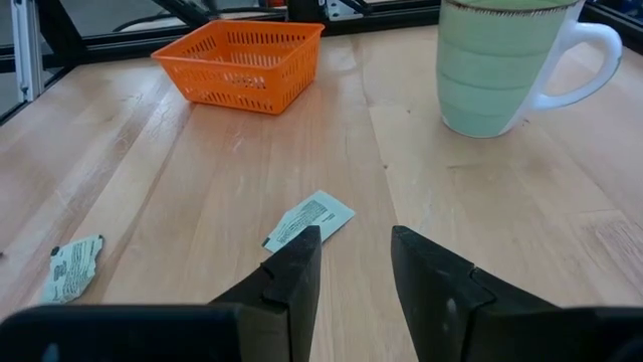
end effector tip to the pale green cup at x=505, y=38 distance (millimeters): 179
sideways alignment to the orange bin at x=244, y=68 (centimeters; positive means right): -8.3
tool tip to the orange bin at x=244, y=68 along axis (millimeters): 218
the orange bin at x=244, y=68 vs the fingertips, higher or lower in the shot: higher
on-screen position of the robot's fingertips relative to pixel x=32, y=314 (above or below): above
